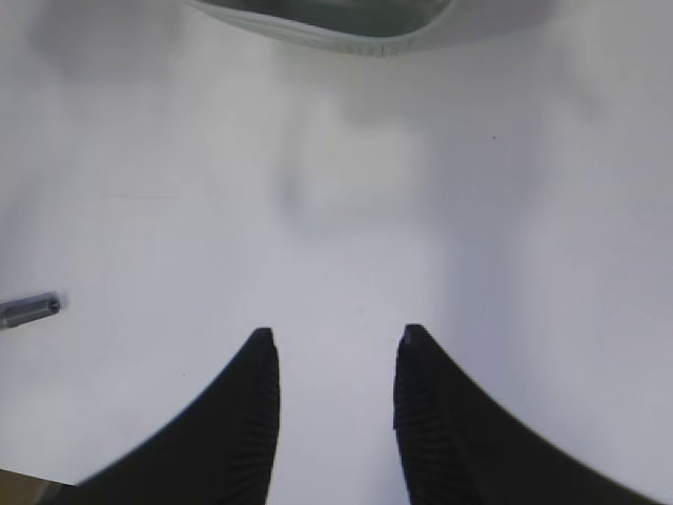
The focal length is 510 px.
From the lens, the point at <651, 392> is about 31.5cm away.
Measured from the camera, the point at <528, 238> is 31.2cm away.
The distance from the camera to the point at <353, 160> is 31.7cm.
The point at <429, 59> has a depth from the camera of 30.7cm.
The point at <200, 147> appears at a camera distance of 32.6cm.
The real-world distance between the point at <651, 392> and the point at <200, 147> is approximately 31.5cm.
